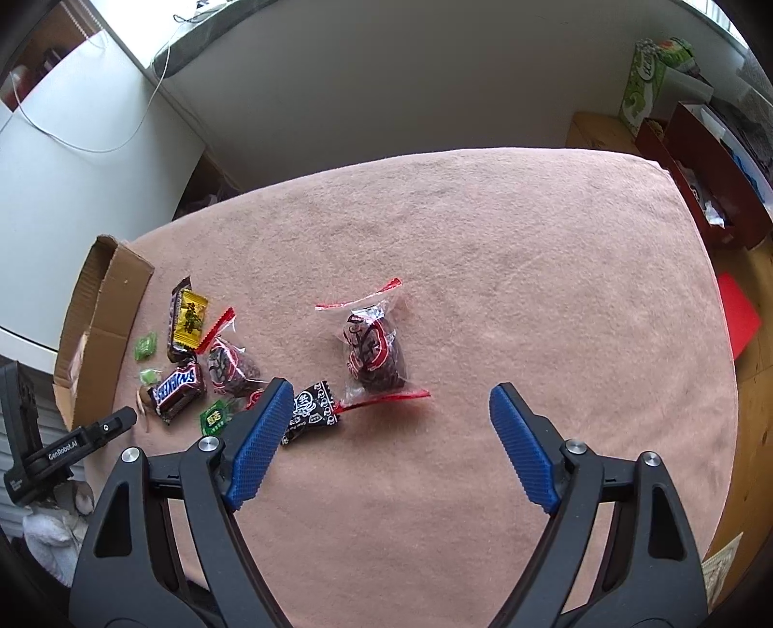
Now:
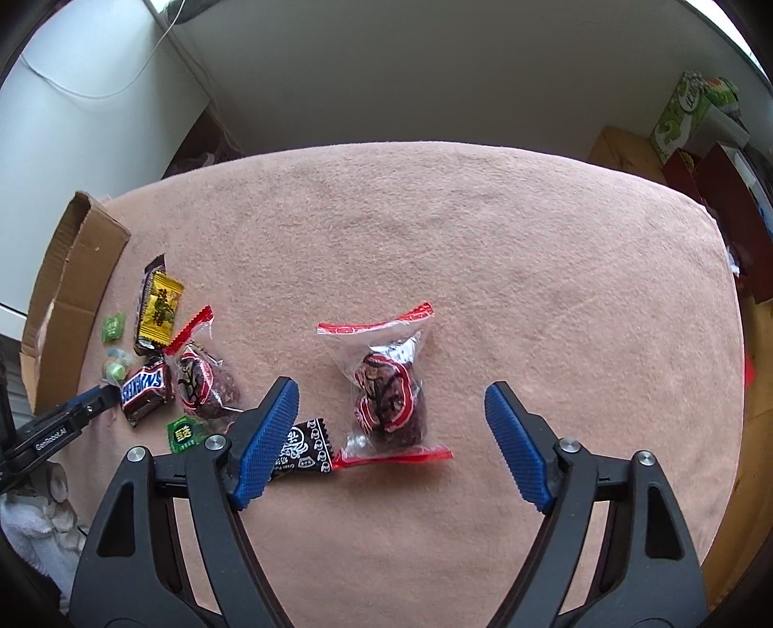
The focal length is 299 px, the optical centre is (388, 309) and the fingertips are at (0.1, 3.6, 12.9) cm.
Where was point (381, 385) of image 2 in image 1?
[361, 335]
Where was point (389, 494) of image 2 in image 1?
[385, 440]
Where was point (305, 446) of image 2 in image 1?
[313, 404]
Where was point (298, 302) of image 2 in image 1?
[301, 296]
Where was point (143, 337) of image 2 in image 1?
[177, 342]
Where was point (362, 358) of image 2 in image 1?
[346, 320]
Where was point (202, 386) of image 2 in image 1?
[229, 367]
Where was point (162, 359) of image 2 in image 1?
[194, 359]
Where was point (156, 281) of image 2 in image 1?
[185, 297]
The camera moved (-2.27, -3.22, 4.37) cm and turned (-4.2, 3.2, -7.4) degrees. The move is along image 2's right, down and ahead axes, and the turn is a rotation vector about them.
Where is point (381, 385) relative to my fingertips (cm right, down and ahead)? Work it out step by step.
Same point in image 1: (361, 335)
Lens distortion: small
With the camera's turn undone = (361, 335) rotated by (4.2, -3.2, 7.4) degrees = (342, 308)
Shift in y = 308 − 385 = -77 px
Pixels from centre = 308 − 309 = -1 px
Depth = (focal length × move down − pixels from centre × move ahead) ÷ shift = (299 × (-3.22) − (-1) × 4.37) ÷ (-77) = (-962.78 − (-4.37)) ÷ (-77) = -958.41 ÷ (-77) = 12.4 cm
Right of the camera = (x − centre x) × depth ÷ focal length = (381 − 388) × 12.4 ÷ 299 = -0.3 cm
Down from the camera = (y − centre y) × depth ÷ focal length = (385 − 309) × 12.4 ÷ 299 = 3.2 cm
Offset = (right, down, depth) − fingertips = (-0.3, 3.2, 12.4) − (0.1, 3.6, 12.9) = (-0.4, -0.4, -0.5) cm
If I closed now, would that point be between the fingertips? yes
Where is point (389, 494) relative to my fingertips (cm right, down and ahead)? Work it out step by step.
Same point in image 1: (385, 440)
Lens distortion: too large to triangulate
Depth by eye ≈ 14.1 cm
Right of the camera ≈ 0.0 cm
Down from the camera ≈ 10.2 cm
Offset = (right, down, depth) − fingertips = (0.0, 10.2, 14.1) − (0.1, 3.6, 12.9) = (-0.1, 6.6, 1.2) cm
If I closed now, would that point be between the fingertips? no
